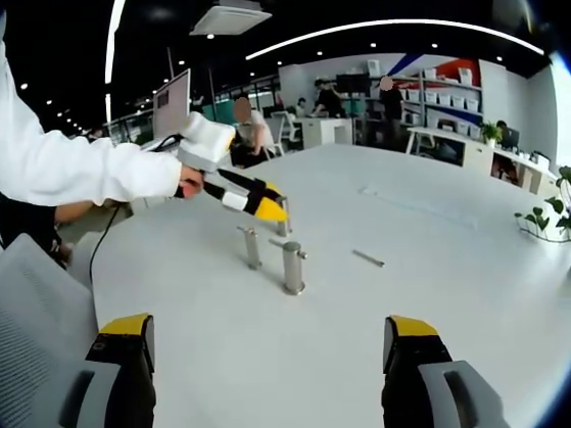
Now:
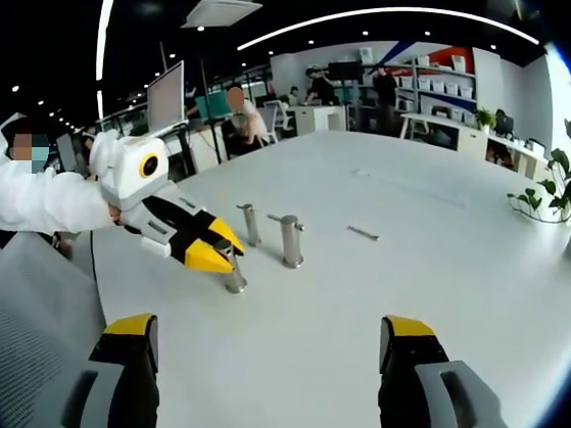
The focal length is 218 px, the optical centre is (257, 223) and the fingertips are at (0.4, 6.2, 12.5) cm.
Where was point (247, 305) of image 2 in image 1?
[247, 328]
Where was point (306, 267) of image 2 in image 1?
[308, 293]
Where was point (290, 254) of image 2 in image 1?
[291, 281]
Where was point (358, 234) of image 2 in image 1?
[363, 259]
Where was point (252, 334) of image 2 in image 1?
[250, 359]
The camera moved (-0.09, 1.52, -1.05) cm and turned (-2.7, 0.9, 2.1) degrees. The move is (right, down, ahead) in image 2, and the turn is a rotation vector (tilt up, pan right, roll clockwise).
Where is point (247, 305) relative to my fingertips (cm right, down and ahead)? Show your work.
Same point in image 1: (247, 328)
Lens distortion: too large to triangulate
Estimated depth ≈ 22.5 cm
Right of the camera ≈ -1.1 cm
Down from the camera ≈ 8.9 cm
Offset = (right, down, depth) − fingertips = (-1.1, 8.9, 22.5) − (0.4, 6.2, 12.5) = (-1.5, 2.7, 10.0) cm
Between the fingers? no
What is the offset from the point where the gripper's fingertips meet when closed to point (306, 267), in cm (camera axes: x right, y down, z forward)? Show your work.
Same point in image 1: (308, 293)
Lens distortion: too large to triangulate
Estimated depth ≈ 26.1 cm
Right of the camera ≈ 6.1 cm
Down from the camera ≈ 5.3 cm
Offset = (right, down, depth) − fingertips = (6.1, 5.3, 26.1) − (0.4, 6.2, 12.5) = (5.7, -0.9, 13.6) cm
Between the fingers? no
